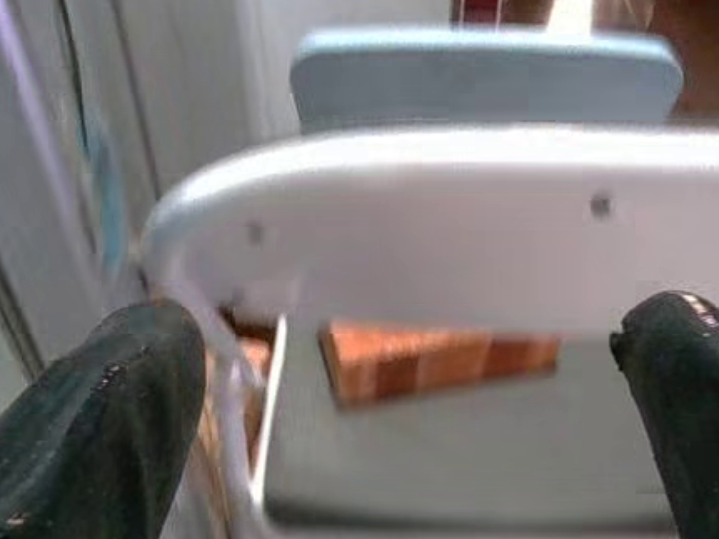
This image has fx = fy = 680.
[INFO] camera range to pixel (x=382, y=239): 27.6 centimeters.
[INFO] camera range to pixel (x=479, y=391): 58.7 centimeters.
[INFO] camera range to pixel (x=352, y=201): 25.8 centimeters.
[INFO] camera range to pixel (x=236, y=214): 26.5 centimeters.
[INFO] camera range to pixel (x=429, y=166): 24.7 centimeters.
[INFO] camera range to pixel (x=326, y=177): 25.0 centimeters.
